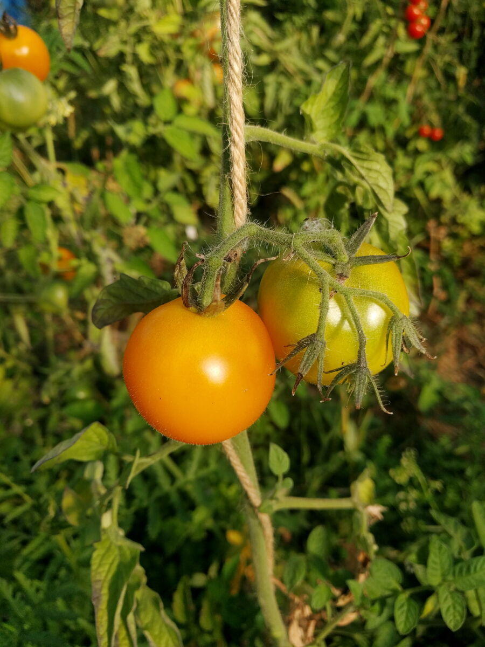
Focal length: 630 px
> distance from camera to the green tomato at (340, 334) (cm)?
21.6 cm
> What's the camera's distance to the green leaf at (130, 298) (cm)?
24.7 cm
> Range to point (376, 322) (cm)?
21.7 cm
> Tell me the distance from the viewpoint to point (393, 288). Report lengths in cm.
22.2 cm
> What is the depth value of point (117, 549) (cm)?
25.0 cm
